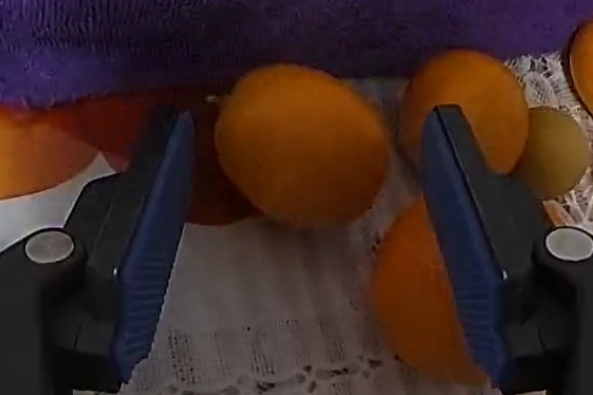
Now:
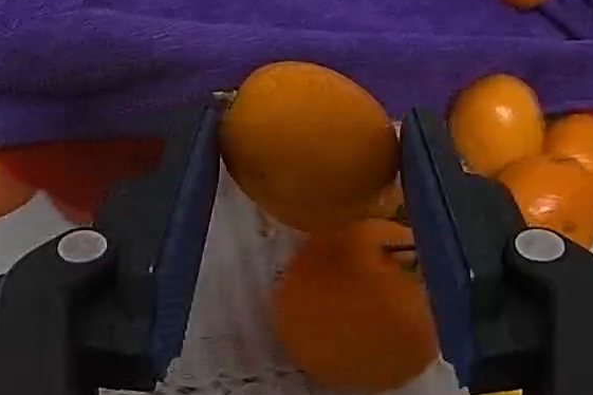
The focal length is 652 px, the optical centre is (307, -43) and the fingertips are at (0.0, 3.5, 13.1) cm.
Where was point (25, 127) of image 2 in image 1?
[79, 80]
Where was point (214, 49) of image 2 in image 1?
out of view
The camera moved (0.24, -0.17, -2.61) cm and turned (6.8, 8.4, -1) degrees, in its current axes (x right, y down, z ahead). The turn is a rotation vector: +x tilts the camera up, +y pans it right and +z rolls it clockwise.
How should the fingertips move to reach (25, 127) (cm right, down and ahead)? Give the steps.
Match in image 1: (79, 80)
Lens distortion: too large to triangulate
Estimated depth: about 13.8 cm
Right of the camera: about -6.5 cm
Down from the camera: about 3.9 cm
From the fingertips = (right, down, depth) - fingertips = (-6.5, 3.9, 13.8) - (0.0, 3.5, 13.1) = (-6.5, 0.4, 0.7) cm
If I closed now, would that point be between the fingertips? no
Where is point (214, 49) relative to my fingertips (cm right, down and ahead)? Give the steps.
Match in image 1: out of view, so can't triangulate
Estimated depth: about 15.4 cm
Right of the camera = (x - centre x) * depth / focal length = (214 - 307) * 15.4 / 652 = -2.2 cm
Down from the camera = (y - centre y) * depth / focal length = (49 - (-43)) * 15.4 / 652 = 2.2 cm
From the fingertips = (right, down, depth) - fingertips = (-2.2, 2.2, 15.4) - (0.0, 3.5, 13.1) = (-2.2, -1.3, 2.3) cm
If I closed now, would that point be between the fingertips? no
